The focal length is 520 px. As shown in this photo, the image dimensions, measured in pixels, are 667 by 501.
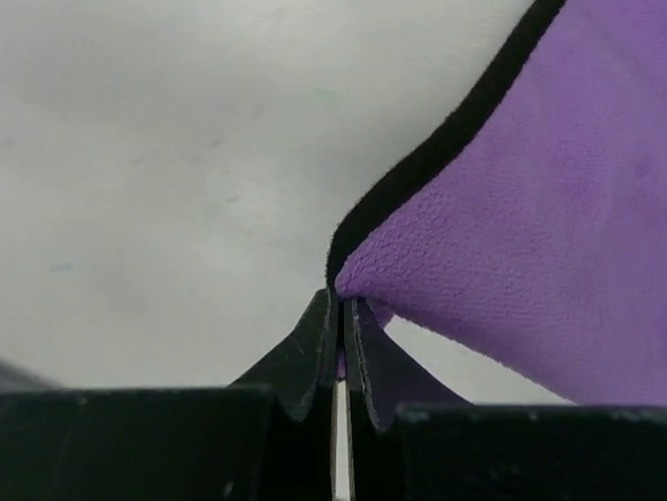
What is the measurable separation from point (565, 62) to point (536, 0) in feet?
0.104

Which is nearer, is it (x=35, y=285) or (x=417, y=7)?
(x=417, y=7)

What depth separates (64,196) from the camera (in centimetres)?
31.4

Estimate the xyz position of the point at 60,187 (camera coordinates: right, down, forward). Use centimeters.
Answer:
(-16.4, -3.8, 31.4)

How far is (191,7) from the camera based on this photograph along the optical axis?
0.268 m

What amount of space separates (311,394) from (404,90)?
208 mm

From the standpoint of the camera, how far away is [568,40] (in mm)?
227

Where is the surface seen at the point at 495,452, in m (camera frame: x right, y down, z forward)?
(0.010, 0.012, 0.032)

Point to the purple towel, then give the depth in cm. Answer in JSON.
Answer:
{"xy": [601, 218], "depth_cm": 23.4}

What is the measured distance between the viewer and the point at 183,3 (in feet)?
0.880

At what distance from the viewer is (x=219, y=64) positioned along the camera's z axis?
0.272 m

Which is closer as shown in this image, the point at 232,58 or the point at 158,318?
the point at 232,58

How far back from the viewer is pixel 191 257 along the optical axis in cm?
30.6

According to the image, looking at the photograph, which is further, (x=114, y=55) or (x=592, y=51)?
(x=114, y=55)

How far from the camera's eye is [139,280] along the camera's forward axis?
1.043ft

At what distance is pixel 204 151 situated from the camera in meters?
0.287

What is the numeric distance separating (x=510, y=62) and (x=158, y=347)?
0.258 m

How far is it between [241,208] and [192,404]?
26.2 cm
